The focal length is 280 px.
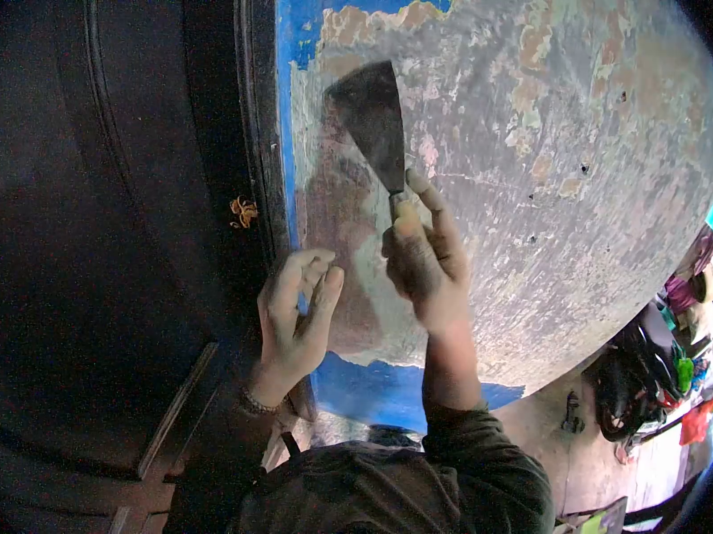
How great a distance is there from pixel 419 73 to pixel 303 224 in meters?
0.24

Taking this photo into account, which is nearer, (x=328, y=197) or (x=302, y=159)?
(x=302, y=159)

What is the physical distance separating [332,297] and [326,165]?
153 millimetres

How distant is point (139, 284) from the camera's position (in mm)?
273

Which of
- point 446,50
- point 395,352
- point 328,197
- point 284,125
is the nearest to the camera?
point 446,50

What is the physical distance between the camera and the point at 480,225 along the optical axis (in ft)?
0.94

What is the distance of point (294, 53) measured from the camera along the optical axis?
198mm

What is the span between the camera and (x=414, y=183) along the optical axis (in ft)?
0.72

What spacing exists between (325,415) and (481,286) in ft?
3.73

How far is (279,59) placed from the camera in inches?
7.54

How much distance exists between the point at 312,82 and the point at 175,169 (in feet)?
0.56

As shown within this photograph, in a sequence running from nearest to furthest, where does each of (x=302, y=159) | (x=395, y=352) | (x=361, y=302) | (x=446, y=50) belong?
(x=446, y=50)
(x=302, y=159)
(x=361, y=302)
(x=395, y=352)

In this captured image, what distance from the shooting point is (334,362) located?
67.6 centimetres

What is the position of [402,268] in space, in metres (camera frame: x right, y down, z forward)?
(0.038, 0.001, 0.226)

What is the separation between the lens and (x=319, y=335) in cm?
21.9

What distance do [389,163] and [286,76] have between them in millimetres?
134

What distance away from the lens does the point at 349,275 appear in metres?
0.41

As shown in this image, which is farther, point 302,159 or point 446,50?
point 302,159

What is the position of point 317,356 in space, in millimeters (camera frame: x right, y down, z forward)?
(-33, 78, 227)

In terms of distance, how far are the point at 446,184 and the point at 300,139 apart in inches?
6.39

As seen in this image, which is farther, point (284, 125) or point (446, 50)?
point (284, 125)

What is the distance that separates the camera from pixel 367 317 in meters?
0.48

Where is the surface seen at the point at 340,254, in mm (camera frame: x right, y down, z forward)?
(-22, -18, 382)
